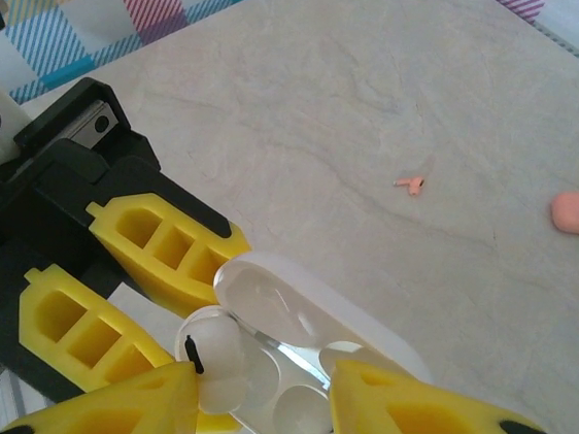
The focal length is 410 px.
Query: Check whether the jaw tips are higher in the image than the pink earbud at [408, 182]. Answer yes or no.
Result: no
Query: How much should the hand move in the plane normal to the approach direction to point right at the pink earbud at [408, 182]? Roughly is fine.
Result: 168mm to the right and 82mm down
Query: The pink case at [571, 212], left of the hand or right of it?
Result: right
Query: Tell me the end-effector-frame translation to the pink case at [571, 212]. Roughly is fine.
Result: 314mm to the right, 91mm down and 303mm forward
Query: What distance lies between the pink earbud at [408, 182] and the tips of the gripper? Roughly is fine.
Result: 411mm
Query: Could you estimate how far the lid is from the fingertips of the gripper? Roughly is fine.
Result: 20mm
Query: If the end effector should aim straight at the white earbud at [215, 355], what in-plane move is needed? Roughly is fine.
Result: 11mm to the left and 6mm up
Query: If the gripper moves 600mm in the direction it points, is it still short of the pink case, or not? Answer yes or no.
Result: no
